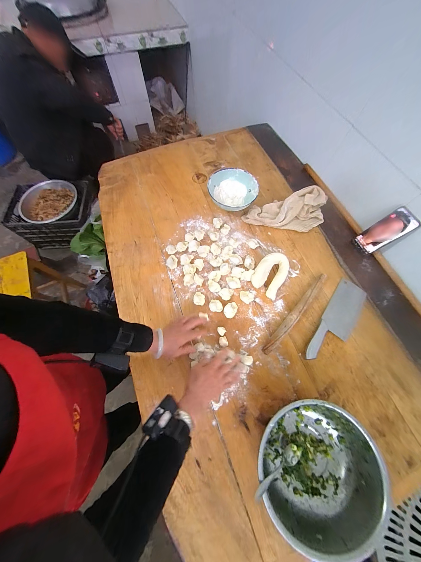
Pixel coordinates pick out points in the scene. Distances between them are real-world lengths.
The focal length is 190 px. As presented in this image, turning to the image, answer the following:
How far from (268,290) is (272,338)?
0.145 metres

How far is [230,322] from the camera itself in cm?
55.6

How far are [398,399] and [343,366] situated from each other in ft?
0.491

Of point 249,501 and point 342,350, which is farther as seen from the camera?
point 342,350

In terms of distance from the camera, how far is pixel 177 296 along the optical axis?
588 millimetres

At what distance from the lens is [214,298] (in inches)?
22.94

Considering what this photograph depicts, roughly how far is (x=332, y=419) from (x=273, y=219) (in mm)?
580

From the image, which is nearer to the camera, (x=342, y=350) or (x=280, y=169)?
(x=342, y=350)

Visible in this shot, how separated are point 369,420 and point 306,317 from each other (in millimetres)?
283

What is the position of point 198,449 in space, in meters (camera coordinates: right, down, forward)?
(-0.030, 0.411, 0.453)

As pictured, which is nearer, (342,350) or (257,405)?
(257,405)

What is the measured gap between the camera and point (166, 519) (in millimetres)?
408

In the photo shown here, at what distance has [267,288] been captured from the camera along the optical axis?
591mm

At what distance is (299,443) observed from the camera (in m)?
0.435

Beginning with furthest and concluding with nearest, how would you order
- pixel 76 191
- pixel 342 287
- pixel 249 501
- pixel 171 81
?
1. pixel 171 81
2. pixel 76 191
3. pixel 342 287
4. pixel 249 501

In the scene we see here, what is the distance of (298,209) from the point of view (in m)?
0.669

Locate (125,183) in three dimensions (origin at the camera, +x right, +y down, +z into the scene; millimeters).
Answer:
(-343, -393, 751)

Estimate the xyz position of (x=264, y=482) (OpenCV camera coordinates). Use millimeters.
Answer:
(104, 391, 361)

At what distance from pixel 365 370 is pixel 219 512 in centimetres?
50.1

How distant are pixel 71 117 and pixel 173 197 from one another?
3.374ft

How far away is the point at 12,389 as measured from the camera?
150mm

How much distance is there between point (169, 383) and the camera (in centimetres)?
50.4

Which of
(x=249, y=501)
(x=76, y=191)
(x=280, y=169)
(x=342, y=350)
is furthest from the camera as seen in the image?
(x=76, y=191)
